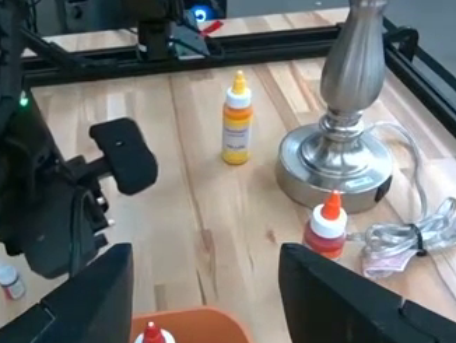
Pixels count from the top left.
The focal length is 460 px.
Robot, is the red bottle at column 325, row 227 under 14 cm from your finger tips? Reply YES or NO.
NO
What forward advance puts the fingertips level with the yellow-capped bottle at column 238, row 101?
approx. 417 mm
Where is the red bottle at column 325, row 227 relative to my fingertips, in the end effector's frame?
right by 111 mm, down by 100 mm, forward by 237 mm
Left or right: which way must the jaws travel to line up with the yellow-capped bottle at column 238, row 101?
right
